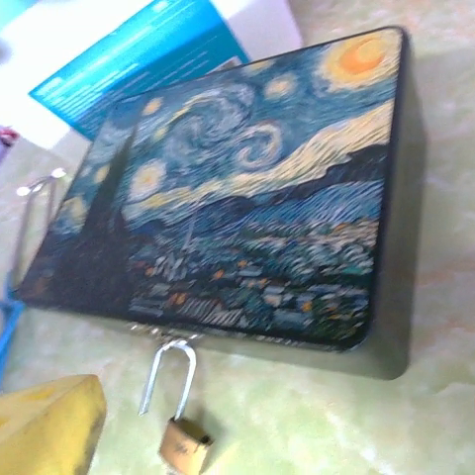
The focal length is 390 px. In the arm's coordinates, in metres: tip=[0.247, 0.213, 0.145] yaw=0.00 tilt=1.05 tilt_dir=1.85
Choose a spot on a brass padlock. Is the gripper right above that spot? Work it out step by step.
Brass padlock: pixel (186, 444)
Going straight down, the gripper lands at: (408, 431)
Error right in the picture ≈ -0.126 m
Error up in the picture ≈ -0.002 m
Picture right, in the arm's axes = (cos(yaw), sin(yaw)) = (cos(0.00), sin(0.00)) = (1.000, 0.000)
Picture up, in the arm's axes = (-sin(yaw), cos(yaw)) = (0.000, 1.000)
Move = error right × picture right + error up × picture up = -0.126 × (1.000, 0.000) + (-0.002) × (0.000, 1.000) = (-0.126, -0.002) m
Goal = tip + move = (0.247, 0.213) + (-0.126, -0.002) = (0.121, 0.211) m
Distance to move = √((-0.126)² + (-0.002)²) = 0.126 m
Lined up (within 0.02 m)? 0.126 ≥ 0.02, so no
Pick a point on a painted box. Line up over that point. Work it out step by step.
Painted box: pixel (241, 203)
Going straight down, the gripper lands at: (408, 431)
Error right in the picture ≈ -0.047 m
Error up in the picture ≈ 0.102 m
Picture right, in the arm's axes = (cos(yaw), sin(yaw)) = (cos(0.00), sin(0.00)) = (1.000, 0.000)
Picture up, in the arm's axes = (-sin(yaw), cos(yaw)) = (0.000, 1.000)
Move = error right × picture right + error up × picture up = -0.047 × (1.000, 0.000) + 0.102 × (0.000, 1.000) = (-0.047, 0.102) m
Goal = tip + move = (0.247, 0.213) + (-0.047, 0.102) = (0.200, 0.315) m
Distance to move = √((-0.047)² + 0.102²) = 0.112 m
Lined up already (within 0.02 m)? 0.112 ≥ 0.02, so no
